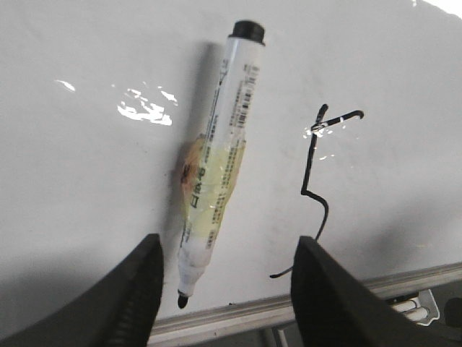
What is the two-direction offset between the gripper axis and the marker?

0.7 centimetres to the left / 1.7 centimetres up

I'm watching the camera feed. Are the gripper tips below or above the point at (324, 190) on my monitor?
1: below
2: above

1

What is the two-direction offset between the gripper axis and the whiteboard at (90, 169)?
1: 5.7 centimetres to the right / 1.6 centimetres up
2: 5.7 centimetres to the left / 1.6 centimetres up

2

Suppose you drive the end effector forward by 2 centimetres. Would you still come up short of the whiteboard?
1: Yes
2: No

1

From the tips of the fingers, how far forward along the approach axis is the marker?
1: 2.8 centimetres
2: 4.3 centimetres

2

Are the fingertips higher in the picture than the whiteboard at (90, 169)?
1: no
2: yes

1

